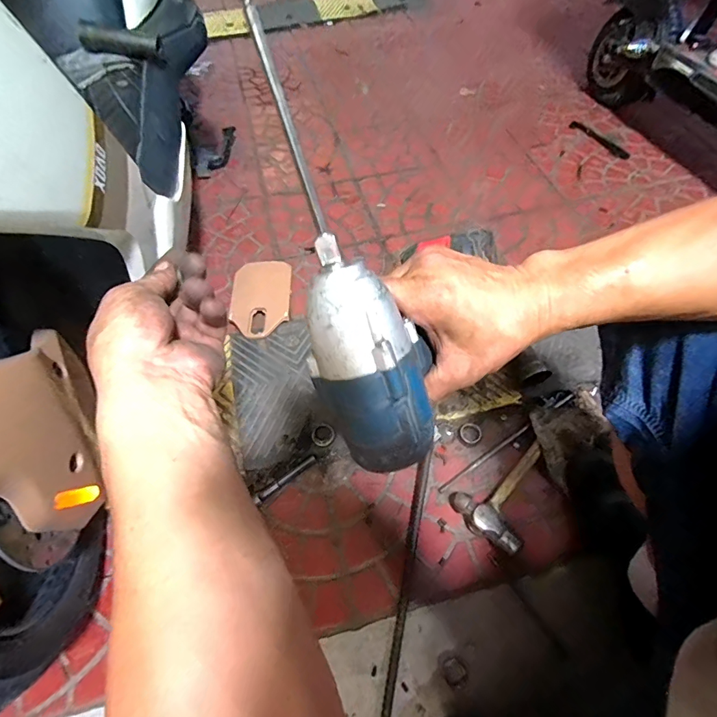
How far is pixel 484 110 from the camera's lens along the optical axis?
4.320 feet

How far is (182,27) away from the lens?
784 millimetres

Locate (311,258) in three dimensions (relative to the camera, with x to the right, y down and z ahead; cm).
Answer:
(-11.0, -23.4, 97.6)

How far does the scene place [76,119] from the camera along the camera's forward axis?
0.376 m

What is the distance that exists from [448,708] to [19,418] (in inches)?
23.12

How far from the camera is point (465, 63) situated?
59.87 inches

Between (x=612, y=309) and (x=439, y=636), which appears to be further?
(x=439, y=636)

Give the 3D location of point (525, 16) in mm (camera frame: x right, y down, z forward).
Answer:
(664, -1362, 1664)

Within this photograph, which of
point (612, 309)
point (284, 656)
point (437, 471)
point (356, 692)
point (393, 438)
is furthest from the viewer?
point (437, 471)

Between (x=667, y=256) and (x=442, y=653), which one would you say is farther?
(x=442, y=653)

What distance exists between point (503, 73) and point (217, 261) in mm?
1203

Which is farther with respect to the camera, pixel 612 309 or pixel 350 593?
pixel 350 593

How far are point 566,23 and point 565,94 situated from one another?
1.588ft

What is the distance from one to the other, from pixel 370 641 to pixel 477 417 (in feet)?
1.234

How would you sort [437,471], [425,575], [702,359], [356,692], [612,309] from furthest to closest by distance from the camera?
[437,471] > [425,575] > [356,692] > [702,359] > [612,309]

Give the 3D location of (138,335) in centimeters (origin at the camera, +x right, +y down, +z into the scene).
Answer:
(-13.7, -1.4, 25.9)

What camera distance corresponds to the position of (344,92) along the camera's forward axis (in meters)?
1.455

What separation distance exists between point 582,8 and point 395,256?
151.0 centimetres

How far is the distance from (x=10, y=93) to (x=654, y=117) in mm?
1567

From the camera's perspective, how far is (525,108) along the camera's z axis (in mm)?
1339

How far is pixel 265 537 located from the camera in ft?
0.771

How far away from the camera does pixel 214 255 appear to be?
999 mm

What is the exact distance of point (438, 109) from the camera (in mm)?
1328
